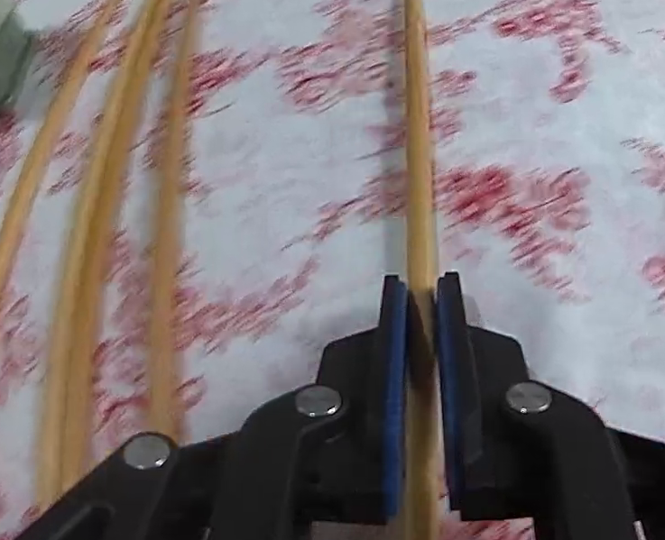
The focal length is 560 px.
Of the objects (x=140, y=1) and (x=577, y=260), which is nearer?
(x=577, y=260)

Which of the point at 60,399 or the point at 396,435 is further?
the point at 60,399

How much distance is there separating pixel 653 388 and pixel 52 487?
0.489 ft

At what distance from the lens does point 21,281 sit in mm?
157

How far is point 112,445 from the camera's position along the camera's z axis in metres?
0.129

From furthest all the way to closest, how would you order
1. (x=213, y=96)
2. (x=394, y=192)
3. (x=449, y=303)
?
(x=213, y=96) > (x=394, y=192) > (x=449, y=303)

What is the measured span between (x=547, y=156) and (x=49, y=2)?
252mm

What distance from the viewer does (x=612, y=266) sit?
0.126 m

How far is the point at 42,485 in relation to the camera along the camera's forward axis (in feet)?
0.414

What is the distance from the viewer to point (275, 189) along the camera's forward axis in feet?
0.514

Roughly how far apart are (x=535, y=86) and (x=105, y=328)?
0.483 ft

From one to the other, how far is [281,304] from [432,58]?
0.096m

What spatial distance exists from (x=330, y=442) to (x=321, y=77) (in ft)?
0.421

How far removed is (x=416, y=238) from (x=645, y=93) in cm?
9.0

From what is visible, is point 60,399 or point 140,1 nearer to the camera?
point 60,399

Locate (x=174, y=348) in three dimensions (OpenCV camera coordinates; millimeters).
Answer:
(-41, 21, 138)

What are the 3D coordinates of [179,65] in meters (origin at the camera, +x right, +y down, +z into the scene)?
(-0.059, -0.073, 0.190)

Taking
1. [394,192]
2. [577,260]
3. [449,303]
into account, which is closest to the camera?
[449,303]

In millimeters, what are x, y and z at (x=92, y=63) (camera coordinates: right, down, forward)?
(-102, -79, 203)

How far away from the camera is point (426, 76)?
16.7 centimetres

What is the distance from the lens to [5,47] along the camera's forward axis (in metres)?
0.198

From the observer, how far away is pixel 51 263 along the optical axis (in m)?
0.158

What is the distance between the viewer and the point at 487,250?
135mm
